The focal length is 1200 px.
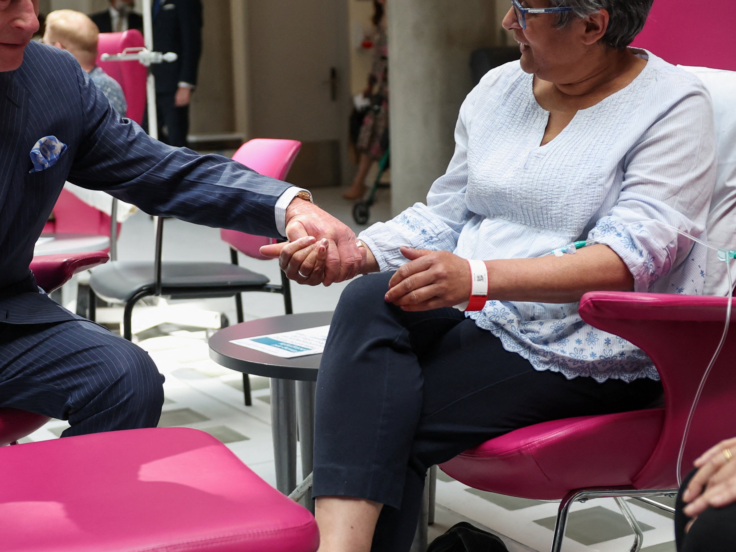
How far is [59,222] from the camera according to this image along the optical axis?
457 centimetres

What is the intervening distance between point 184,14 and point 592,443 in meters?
6.75

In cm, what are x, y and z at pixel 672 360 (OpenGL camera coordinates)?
(44, -12, -179)

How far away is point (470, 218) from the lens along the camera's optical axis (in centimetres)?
221

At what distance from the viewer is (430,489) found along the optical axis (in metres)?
2.58

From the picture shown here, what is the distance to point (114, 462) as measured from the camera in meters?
1.58

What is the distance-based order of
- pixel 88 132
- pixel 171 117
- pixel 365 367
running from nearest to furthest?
pixel 365 367 < pixel 88 132 < pixel 171 117

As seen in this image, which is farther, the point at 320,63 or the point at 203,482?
the point at 320,63

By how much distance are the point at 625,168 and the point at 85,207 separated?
2974mm

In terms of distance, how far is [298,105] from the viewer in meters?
10.9

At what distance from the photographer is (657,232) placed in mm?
1883

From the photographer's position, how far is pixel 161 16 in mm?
8111

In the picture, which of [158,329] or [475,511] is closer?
[475,511]

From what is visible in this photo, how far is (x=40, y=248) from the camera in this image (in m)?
3.75

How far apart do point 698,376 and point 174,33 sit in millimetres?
6827

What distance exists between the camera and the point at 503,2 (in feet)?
25.9

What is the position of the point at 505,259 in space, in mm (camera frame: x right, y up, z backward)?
(214, 26, -1905)

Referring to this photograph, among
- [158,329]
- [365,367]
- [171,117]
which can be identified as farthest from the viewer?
[171,117]

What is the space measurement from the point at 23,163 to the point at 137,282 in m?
1.41

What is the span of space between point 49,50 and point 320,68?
29.4 ft

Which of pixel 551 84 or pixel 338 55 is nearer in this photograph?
pixel 551 84

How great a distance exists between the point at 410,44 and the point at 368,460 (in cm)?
601

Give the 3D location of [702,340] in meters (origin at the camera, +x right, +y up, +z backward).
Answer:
(0.49, -0.09, -1.81)
